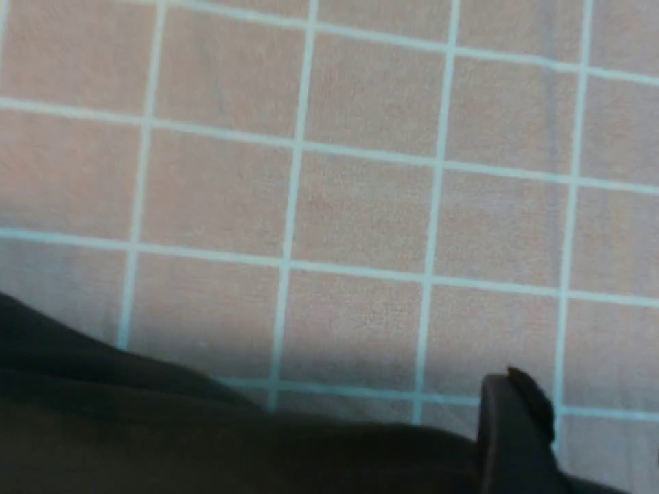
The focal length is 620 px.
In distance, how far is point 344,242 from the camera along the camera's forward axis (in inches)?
8.23

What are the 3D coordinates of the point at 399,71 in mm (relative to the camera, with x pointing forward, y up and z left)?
(213, 60, -24)

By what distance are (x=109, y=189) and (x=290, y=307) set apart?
0.227ft

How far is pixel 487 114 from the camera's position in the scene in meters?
0.215

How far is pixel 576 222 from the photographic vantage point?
0.700 ft

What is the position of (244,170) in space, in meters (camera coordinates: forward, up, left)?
(0.209, 0.025, 0.028)

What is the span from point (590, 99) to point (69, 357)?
0.196 m

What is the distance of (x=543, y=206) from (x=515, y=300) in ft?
0.113

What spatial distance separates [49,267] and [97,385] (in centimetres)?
4.0

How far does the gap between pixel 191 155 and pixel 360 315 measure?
0.077 metres

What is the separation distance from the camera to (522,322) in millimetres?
210

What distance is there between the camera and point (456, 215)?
211 millimetres

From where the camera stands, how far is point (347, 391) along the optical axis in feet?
0.677

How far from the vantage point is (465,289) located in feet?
0.688

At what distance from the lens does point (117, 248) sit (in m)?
0.206

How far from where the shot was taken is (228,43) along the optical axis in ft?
0.694

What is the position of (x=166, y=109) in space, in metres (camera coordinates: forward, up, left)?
(0.209, 0.045, 0.053)
